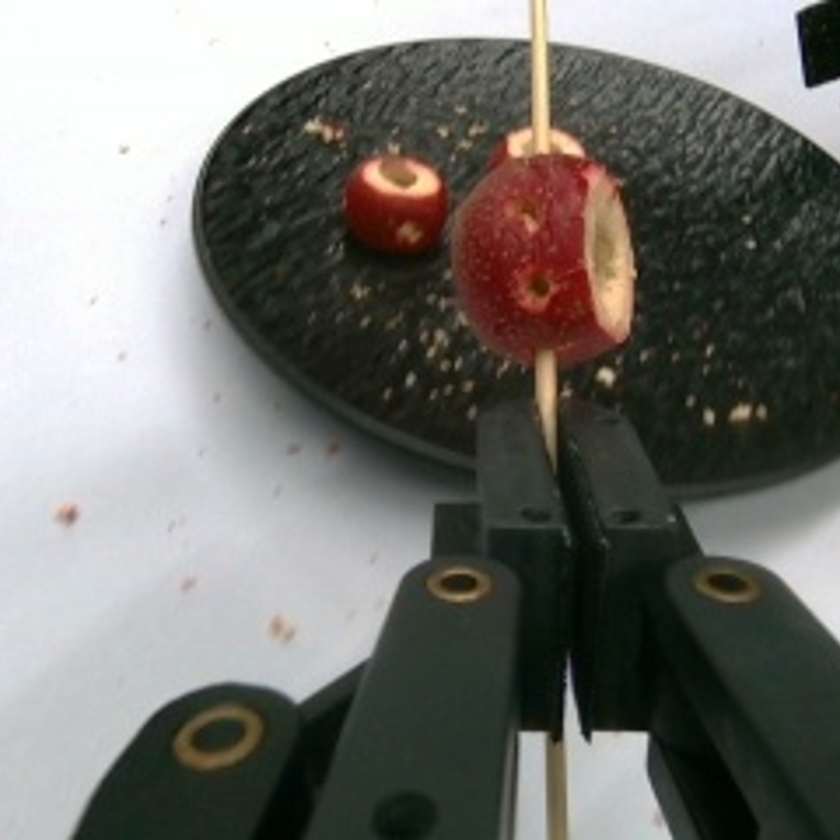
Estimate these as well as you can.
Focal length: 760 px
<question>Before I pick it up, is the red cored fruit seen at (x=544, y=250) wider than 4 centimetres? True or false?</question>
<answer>false</answer>
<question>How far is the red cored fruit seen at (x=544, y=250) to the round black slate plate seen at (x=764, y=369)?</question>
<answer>13.4 centimetres</answer>
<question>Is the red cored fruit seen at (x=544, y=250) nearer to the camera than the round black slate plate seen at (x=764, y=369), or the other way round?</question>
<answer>the red cored fruit</answer>
